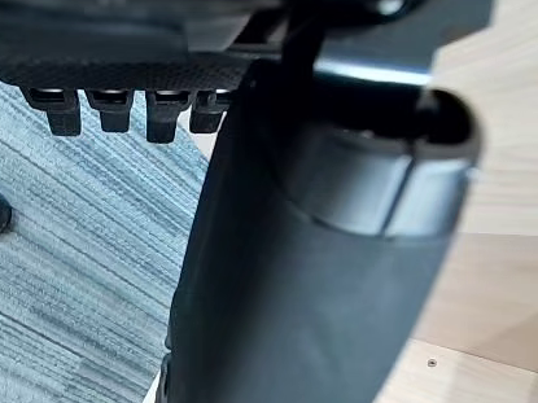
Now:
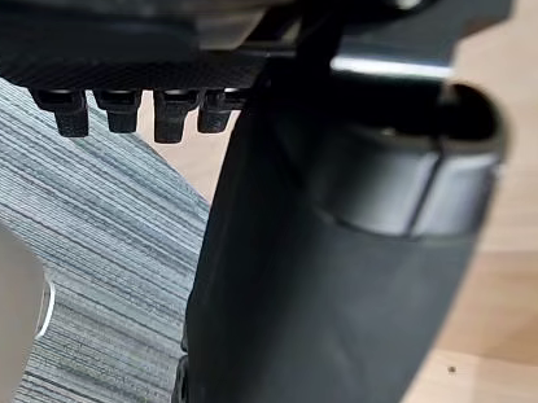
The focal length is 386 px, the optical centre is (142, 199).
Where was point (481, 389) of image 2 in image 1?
[459, 384]
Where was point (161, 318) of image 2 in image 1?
[144, 275]
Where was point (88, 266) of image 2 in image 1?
[74, 211]
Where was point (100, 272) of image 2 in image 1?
[86, 220]
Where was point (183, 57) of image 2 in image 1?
on the gripper
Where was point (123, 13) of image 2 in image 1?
on the gripper
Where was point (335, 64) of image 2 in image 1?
moved
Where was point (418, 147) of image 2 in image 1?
on the gripper
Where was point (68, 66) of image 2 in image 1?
on the gripper
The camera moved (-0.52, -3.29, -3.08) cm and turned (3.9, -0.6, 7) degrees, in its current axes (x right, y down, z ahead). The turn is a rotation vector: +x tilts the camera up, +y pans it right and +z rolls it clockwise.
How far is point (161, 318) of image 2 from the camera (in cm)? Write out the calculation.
Same point in image 1: (144, 275)
Lens distortion: small
With the camera's turn undone = (144, 275) rotated by (-3.9, 0.6, -7) degrees = (159, 302)
Parallax in y = 302 - 318 = -16 px
Pixels from centre = 302 - 199 = 103 px
Depth = (focal length * move down - pixels from centre * move ahead) / parallax = (386 * (-3.29) - 103 * (-3.08)) / (-16) = (-1269.94 - (-317.24)) / (-16) = -952.7 / (-16) = 59.5 cm
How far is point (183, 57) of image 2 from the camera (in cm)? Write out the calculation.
Same point in image 1: it moves with the camera, so can't triangulate
Depth ~ 6.1 cm
